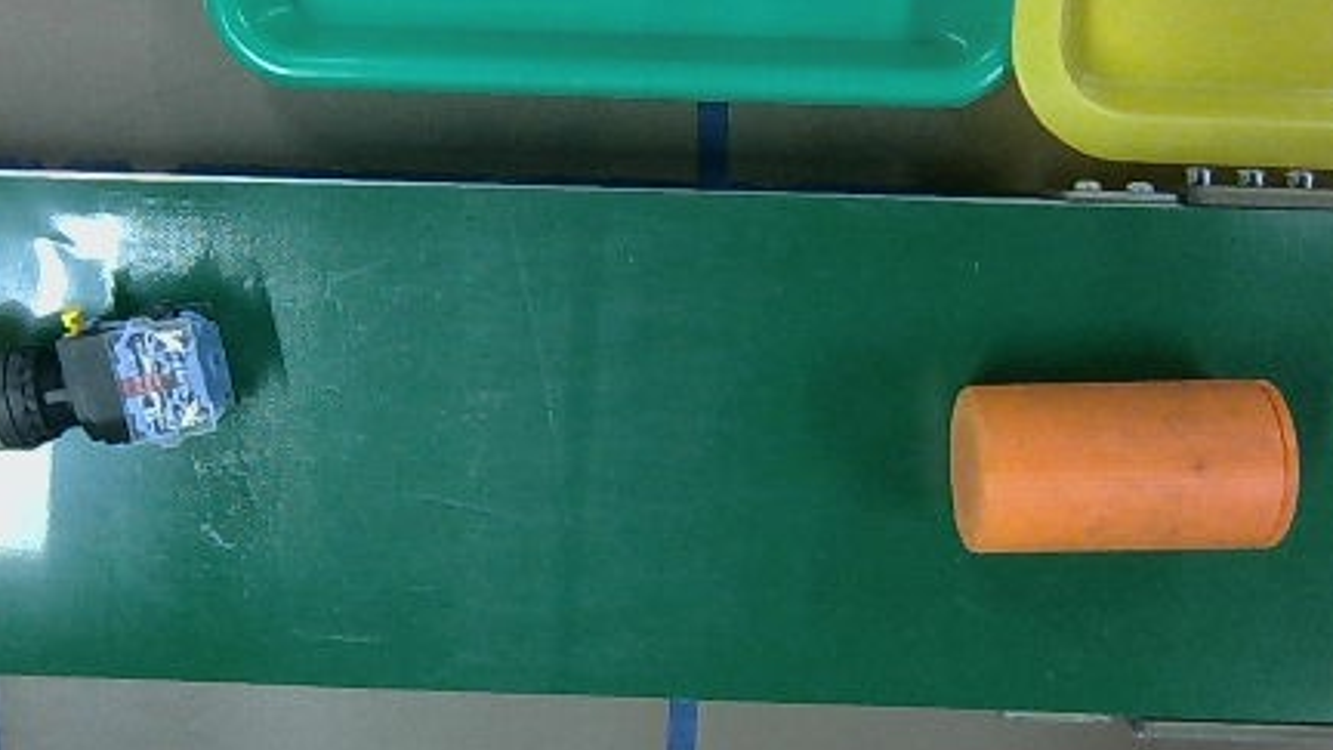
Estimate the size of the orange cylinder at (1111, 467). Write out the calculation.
Physical span ≈ 9.0 cm
Edges: (951, 471), (1297, 463)
Span in the image = √((1297 - 951)² + (471 - 463)²) = 346 px
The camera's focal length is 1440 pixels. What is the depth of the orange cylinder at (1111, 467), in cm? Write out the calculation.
Depth = focal length × physical span / span in the image = 1440 × 9.0 / 346 = 37.5 cm
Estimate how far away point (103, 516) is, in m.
0.422
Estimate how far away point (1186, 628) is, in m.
0.421
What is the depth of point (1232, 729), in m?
0.423
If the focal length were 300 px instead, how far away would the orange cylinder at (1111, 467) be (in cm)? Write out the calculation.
Depth = focal length × physical span / span in the image = 300 × 9.0 / 346 = 7.8 cm
